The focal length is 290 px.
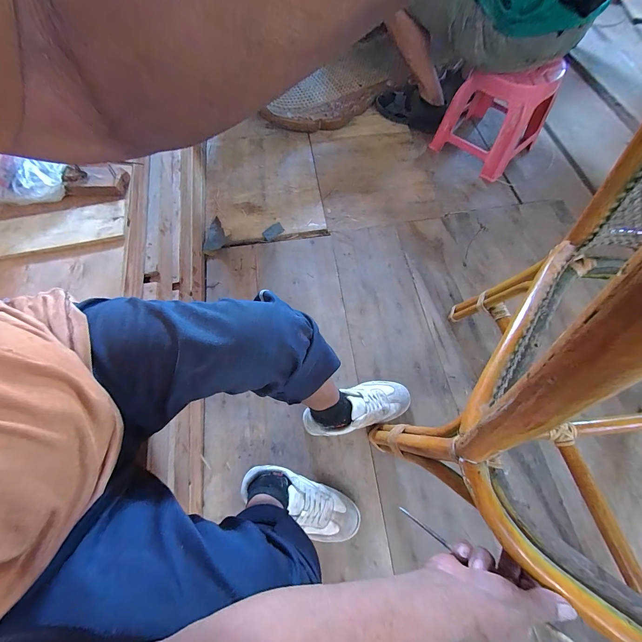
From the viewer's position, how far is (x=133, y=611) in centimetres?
23.4

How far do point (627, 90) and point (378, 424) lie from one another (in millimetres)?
1919

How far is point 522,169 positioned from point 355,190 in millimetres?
616

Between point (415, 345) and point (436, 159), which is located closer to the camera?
point (415, 345)

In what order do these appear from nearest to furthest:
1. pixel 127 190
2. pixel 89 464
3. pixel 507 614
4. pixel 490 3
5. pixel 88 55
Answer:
1. pixel 88 55
2. pixel 507 614
3. pixel 89 464
4. pixel 127 190
5. pixel 490 3

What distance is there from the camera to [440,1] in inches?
31.00

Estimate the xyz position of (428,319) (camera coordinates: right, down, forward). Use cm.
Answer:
(30.4, -0.3, 83.3)

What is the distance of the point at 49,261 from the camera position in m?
0.572

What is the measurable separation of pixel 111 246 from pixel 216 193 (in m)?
0.533

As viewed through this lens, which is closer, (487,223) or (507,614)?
(507,614)

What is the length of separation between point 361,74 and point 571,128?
95.8 centimetres

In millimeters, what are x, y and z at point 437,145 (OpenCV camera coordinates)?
(448, -677, 1136)

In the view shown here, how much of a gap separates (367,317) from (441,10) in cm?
87.6

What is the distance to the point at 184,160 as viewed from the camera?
0.872 m

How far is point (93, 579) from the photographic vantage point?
0.247m

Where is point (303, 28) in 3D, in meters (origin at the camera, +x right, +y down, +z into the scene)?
(-0.006, -0.103, 0.104)

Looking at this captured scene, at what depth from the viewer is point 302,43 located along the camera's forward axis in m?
0.108

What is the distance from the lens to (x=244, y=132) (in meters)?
1.170

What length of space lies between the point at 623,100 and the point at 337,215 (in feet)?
4.944

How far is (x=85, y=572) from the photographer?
9.87 inches

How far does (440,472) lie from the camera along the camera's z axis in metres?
0.444

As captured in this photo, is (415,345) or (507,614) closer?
(507,614)

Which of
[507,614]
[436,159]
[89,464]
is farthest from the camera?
[436,159]
